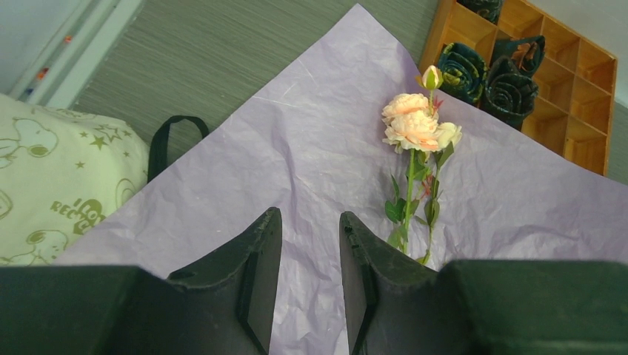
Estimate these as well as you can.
The beige printed cloth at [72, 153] is positioned to the gripper's left.
The black strap is located 10 inches from the end effector's fingertips.
The distance from the fingertips to the cream artificial rose at [406, 103] is 13 inches.
The gripper's remaining advance to be level with the beige printed cloth is 5 inches.
